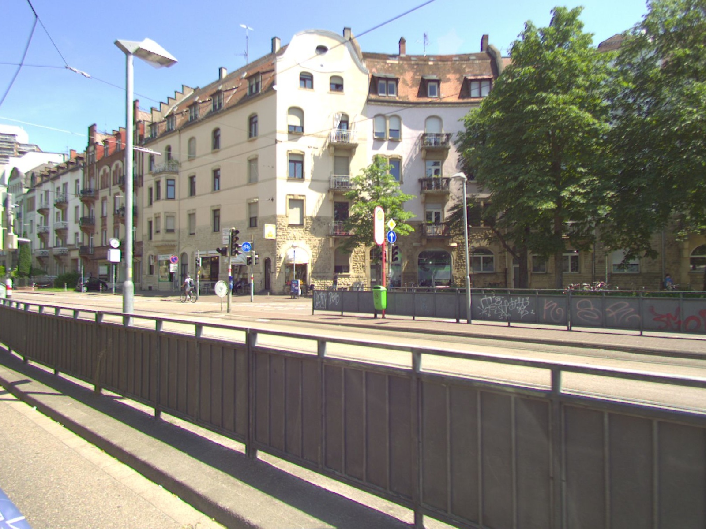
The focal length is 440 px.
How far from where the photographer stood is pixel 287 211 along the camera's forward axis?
32.9 meters

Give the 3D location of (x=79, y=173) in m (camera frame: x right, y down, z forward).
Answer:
(-35.88, -11.67, 55.84)

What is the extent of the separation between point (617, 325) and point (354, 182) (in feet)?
73.9

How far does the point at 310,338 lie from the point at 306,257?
2169cm

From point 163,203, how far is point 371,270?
21154mm

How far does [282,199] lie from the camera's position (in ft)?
107

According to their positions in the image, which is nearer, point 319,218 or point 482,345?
point 482,345

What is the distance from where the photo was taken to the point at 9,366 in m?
7.30

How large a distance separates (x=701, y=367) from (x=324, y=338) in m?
7.68

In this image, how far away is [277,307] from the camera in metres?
28.0

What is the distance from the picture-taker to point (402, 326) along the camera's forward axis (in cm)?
1346

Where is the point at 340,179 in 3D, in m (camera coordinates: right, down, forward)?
(-1.00, -6.49, 34.62)

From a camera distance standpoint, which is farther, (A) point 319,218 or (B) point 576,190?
(A) point 319,218

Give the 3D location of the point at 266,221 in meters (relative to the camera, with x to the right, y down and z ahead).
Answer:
(-6.57, -3.20, 33.12)

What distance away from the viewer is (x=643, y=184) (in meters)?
16.8

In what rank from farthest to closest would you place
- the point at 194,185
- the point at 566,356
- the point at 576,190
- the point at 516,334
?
the point at 194,185 > the point at 576,190 > the point at 516,334 > the point at 566,356

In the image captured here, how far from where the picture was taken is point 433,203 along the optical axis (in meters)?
35.7

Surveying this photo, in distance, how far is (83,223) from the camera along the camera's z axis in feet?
181

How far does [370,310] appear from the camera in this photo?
570 inches

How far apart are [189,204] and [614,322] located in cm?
3690

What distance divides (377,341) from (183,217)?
34.1m

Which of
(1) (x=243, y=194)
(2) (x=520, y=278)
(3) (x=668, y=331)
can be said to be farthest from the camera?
(1) (x=243, y=194)

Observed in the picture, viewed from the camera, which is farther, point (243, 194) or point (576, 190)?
point (243, 194)
